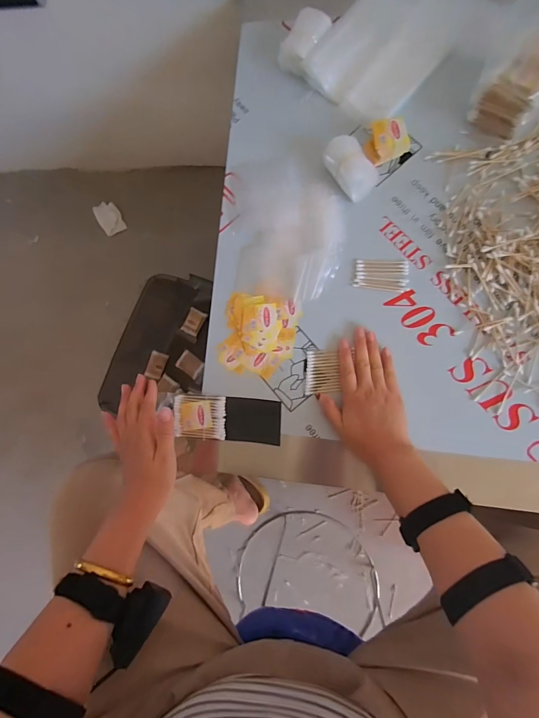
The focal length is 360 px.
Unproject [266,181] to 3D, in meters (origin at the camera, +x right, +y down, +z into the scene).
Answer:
(-0.005, -0.278, 0.556)

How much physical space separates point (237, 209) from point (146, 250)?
0.70 meters

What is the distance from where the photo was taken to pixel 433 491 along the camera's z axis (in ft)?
1.25

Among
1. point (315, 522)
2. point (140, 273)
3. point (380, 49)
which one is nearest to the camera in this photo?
point (380, 49)

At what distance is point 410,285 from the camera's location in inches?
19.81

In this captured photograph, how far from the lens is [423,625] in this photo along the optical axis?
452mm

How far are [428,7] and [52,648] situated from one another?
925 mm

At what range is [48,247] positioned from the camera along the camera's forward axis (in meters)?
1.16

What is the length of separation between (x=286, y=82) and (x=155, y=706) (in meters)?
0.86

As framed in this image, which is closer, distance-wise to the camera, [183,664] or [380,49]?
[183,664]

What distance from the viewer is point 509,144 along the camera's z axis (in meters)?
0.50

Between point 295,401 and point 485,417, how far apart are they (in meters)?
0.25

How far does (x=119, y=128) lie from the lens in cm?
119.6

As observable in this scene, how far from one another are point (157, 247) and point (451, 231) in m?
0.93

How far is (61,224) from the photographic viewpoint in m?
1.14

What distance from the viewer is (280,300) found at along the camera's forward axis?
527mm

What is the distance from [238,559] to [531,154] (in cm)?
102.9

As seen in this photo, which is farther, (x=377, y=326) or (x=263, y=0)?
(x=263, y=0)

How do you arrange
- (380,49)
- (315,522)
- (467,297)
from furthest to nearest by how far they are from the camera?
(315,522) → (380,49) → (467,297)

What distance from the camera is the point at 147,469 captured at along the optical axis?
40.0cm

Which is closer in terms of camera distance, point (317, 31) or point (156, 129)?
point (317, 31)

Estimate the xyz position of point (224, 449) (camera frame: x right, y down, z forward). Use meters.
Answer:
(-0.118, 0.236, 0.924)

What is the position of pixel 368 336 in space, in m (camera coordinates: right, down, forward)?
(0.138, -0.031, 0.494)
